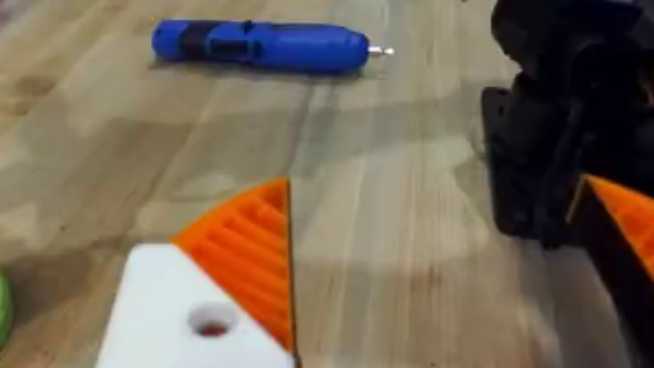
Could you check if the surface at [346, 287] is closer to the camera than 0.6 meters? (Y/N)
Y
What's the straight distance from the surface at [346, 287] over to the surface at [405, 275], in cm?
4.0
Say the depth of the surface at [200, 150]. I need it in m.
0.472
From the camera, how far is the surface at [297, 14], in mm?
697
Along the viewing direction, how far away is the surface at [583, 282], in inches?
15.8
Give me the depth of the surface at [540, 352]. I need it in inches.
14.0
